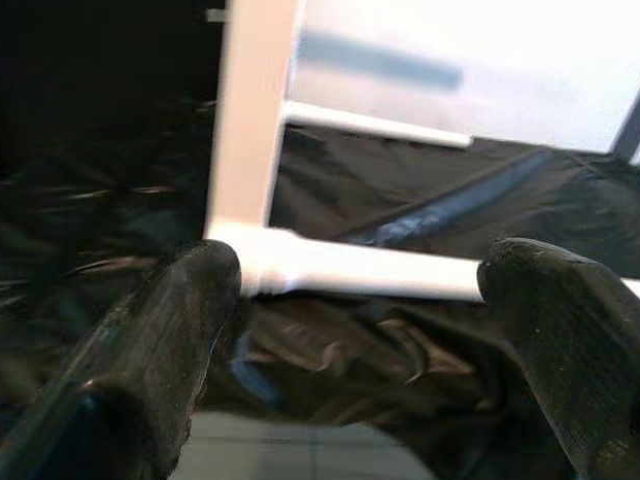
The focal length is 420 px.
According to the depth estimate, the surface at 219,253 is 3.6 in from the camera.
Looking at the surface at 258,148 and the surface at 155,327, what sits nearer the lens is the surface at 155,327.
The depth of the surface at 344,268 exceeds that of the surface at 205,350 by 8.9 in.
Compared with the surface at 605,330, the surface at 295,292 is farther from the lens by 9.8 in.
